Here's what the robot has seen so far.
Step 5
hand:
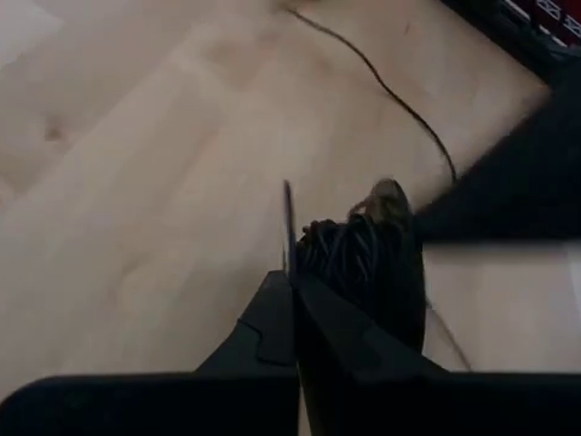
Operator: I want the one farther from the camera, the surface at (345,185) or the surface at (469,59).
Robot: the surface at (469,59)
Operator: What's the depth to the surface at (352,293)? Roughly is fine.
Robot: 0.11 m
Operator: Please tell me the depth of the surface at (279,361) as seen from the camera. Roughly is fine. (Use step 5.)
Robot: 0.06 m
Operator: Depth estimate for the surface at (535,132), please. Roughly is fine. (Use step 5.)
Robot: 0.09 m
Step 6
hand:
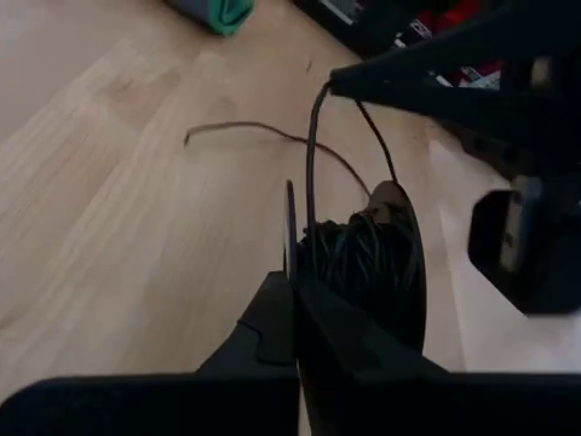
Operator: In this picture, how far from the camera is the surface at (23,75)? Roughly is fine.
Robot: 0.19 m
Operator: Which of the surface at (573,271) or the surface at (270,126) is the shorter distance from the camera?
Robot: the surface at (573,271)
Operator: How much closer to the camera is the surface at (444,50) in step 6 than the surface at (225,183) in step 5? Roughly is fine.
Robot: 0.03 m
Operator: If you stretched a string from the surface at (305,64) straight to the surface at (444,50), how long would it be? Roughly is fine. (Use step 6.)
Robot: 0.26 m
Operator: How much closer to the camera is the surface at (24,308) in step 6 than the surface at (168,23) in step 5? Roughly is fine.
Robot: 0.08 m
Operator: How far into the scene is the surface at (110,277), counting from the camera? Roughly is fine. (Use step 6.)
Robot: 0.16 m
